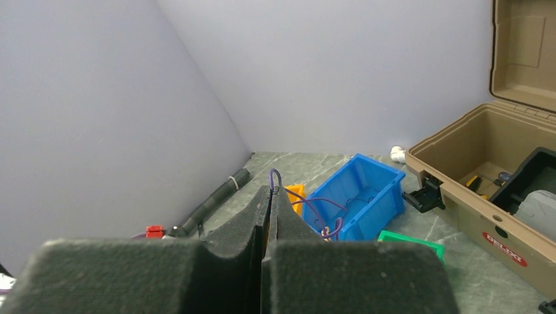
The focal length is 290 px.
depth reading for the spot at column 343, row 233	23.6 inches
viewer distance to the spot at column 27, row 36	26.1 inches
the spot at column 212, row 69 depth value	40.1 inches
